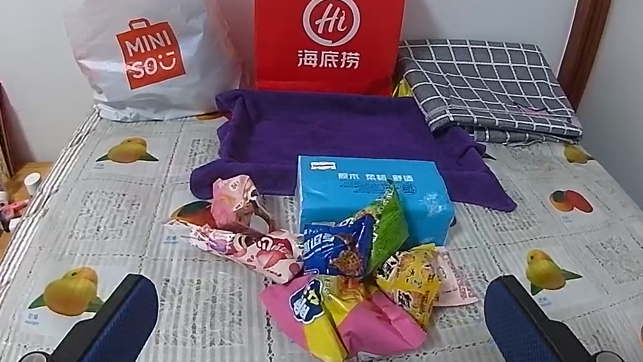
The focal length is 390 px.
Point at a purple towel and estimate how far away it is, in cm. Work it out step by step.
Pixel: (322, 138)
Endpoints: (218, 143), (482, 155)
Span in pixels = sqrt((482 - 218)^2 + (155 - 143)^2) = 264 px
Real span: about 35.0 cm
Distance from the camera = focal length * real span / span in pixels = 390 * 35.0 / 264 = 51.7 cm
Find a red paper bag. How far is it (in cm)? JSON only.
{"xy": [332, 16], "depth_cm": 55.6}
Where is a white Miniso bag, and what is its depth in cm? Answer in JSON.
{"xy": [136, 21], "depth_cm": 47.9}
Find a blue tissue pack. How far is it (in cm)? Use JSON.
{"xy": [366, 195], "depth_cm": 37.9}
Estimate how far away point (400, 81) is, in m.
0.658
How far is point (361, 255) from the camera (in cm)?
31.9
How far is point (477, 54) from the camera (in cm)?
70.4
